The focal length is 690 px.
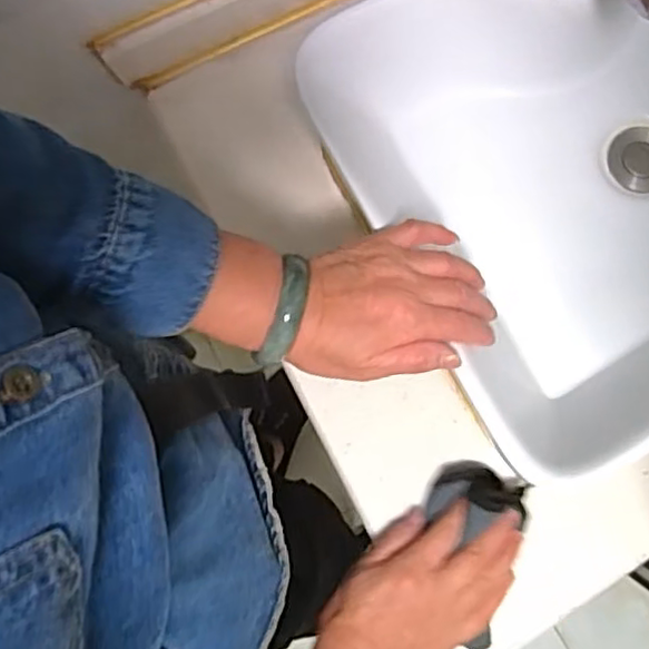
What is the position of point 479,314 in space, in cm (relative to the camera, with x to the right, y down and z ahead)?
(10.3, -0.8, 44.6)

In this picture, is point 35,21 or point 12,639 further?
point 35,21

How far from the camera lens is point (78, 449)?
0.927 feet

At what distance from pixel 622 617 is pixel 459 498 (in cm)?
85.6

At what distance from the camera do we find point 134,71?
0.625 meters

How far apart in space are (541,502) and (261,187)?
35.3cm

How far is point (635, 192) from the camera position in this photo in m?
0.561

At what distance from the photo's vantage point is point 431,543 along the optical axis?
0.517 meters

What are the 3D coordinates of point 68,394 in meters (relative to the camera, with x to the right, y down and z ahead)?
(-0.091, 0.023, 0.286)

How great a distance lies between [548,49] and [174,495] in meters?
0.439

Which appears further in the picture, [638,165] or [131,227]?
[638,165]

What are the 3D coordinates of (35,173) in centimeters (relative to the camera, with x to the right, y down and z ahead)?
(-13.0, -7.3, 34.5)

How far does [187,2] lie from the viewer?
57.8 cm

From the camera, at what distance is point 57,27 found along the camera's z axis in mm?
558

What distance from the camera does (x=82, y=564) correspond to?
275 mm

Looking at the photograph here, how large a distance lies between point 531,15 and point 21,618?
509 mm

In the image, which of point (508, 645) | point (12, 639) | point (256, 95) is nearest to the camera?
point (12, 639)

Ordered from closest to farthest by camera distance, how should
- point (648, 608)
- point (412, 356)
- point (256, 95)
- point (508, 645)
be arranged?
1. point (412, 356)
2. point (508, 645)
3. point (256, 95)
4. point (648, 608)

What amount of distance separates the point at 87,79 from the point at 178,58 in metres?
0.078

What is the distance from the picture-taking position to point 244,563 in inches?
19.23

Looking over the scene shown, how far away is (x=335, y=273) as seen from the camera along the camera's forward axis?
1.399 feet

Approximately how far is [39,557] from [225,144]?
45.1cm
